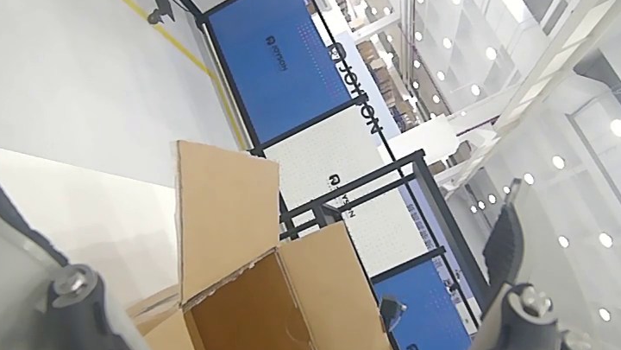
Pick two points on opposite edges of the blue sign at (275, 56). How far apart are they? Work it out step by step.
True size ≈ 84.9 cm
Edges: (232, 77), (319, 36)
Size in the image = √((319 − 232)² + (77 − 36)²) = 96 px
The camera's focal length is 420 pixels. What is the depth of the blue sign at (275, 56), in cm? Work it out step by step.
Depth = focal length × true size ÷ size in the image = 420 × 84.9 ÷ 96 = 371.4 cm
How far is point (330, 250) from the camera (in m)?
0.622
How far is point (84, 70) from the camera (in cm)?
177.4
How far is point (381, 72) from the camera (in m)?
5.985
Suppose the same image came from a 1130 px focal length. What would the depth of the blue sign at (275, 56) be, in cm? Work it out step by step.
Depth = focal length × true size ÷ size in the image = 1130 × 84.9 ÷ 96 = 999.3 cm
